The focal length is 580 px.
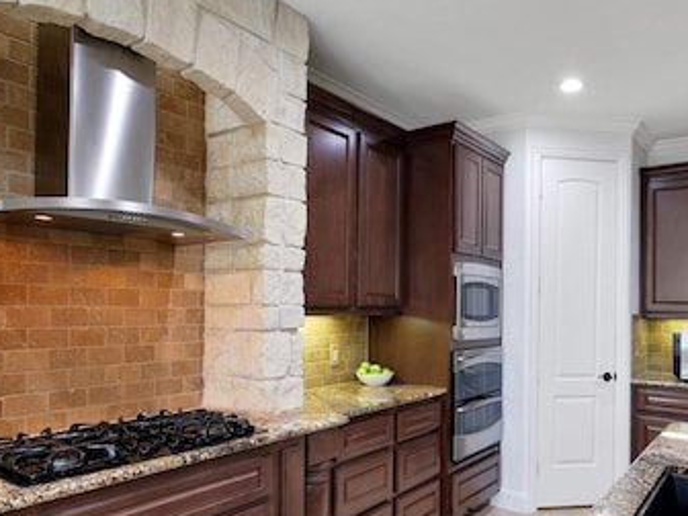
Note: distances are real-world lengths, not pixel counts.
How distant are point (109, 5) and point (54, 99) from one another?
430 millimetres

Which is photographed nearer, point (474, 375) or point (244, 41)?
point (244, 41)

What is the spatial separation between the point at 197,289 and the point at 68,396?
28.9 inches

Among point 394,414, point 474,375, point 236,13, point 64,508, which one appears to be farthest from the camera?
point 474,375

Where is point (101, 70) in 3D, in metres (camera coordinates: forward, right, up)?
(2.15, -0.85, 0.64)

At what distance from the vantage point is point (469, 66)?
3.32 meters

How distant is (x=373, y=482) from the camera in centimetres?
277

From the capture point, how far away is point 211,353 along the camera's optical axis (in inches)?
105

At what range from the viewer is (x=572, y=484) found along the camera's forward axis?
3.84m

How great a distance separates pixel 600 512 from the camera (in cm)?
132

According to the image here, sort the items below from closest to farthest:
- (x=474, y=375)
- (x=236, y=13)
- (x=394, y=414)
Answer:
(x=236, y=13) → (x=394, y=414) → (x=474, y=375)

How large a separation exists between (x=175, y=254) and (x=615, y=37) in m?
2.39

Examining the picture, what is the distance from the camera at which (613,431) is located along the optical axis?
391 centimetres

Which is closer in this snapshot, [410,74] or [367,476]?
[367,476]

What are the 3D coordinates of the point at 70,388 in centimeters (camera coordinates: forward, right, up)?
(220, -104, -51)

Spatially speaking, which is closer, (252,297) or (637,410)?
(252,297)

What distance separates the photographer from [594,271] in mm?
4030

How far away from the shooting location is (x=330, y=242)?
10.2 feet

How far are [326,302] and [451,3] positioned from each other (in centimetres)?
151

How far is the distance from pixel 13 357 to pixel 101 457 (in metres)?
0.60

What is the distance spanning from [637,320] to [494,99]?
204cm

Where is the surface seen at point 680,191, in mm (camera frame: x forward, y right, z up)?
(4267, 2515, 478)

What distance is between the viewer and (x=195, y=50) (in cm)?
228
